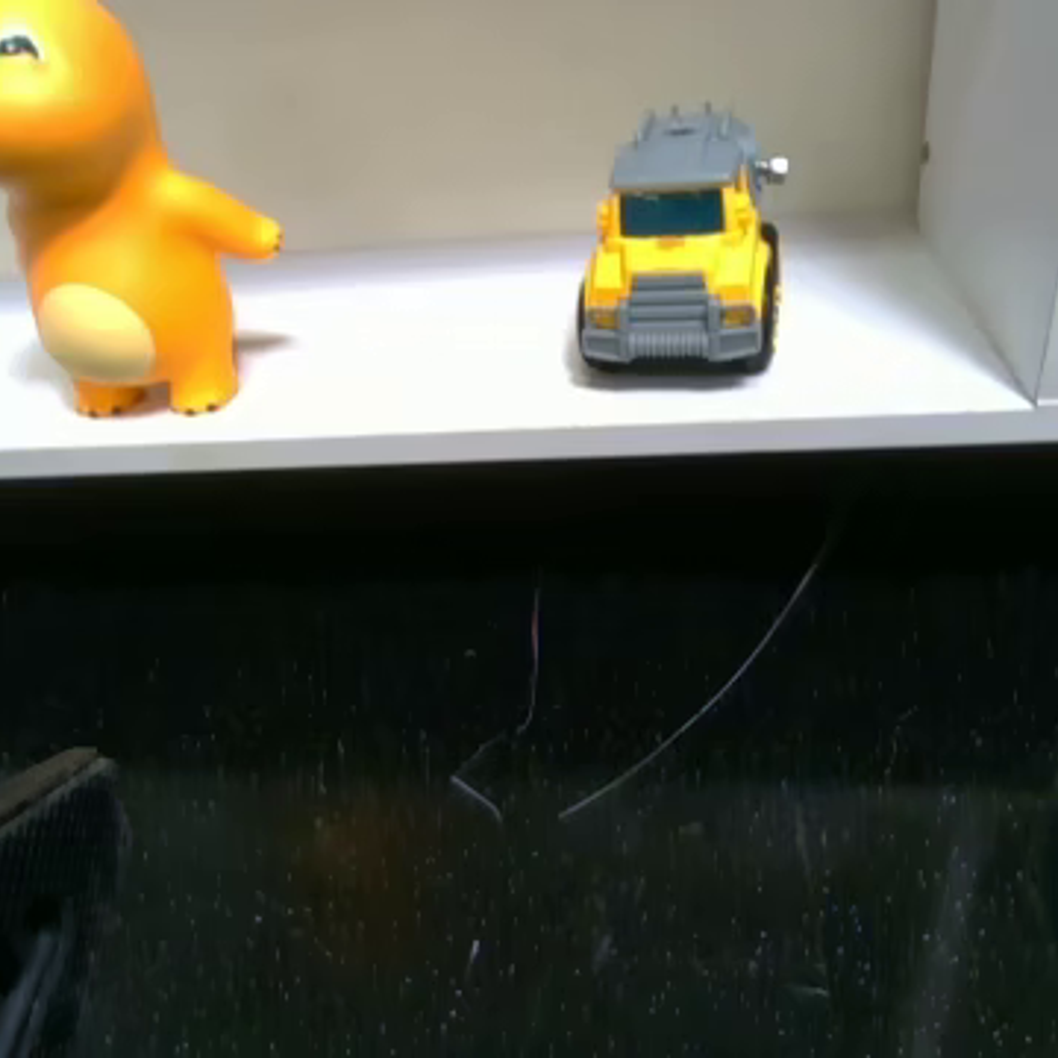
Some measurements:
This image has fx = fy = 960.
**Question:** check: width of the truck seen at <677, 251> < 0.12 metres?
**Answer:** Yes

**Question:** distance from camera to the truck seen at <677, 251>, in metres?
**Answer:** 0.289 metres

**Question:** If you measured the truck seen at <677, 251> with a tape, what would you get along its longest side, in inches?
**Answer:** 3.3 inches

